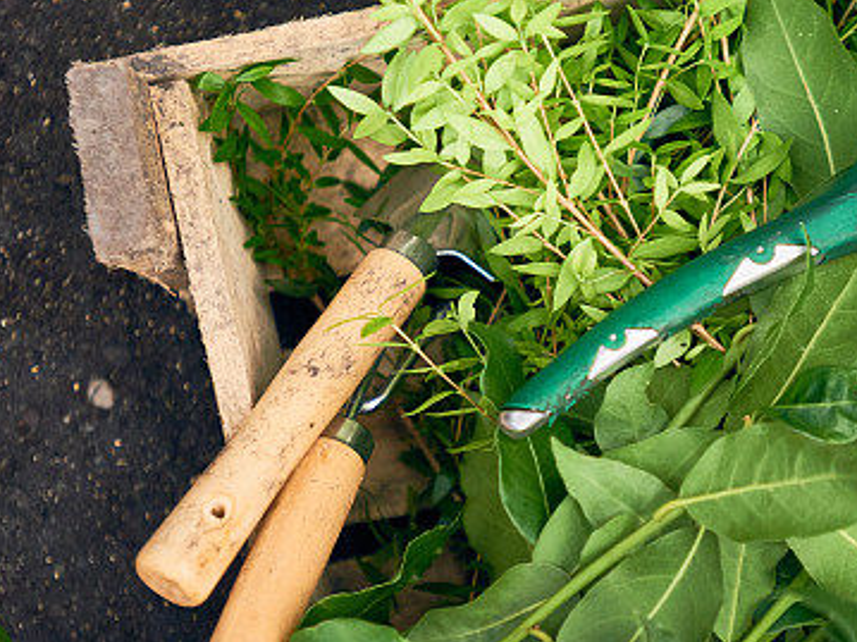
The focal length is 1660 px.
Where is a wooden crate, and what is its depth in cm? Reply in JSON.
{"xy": [194, 192], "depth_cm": 47.8}
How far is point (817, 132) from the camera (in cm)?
44.4
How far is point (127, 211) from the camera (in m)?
0.474
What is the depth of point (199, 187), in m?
0.478
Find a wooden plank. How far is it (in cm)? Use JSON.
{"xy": [213, 256], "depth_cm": 48.0}
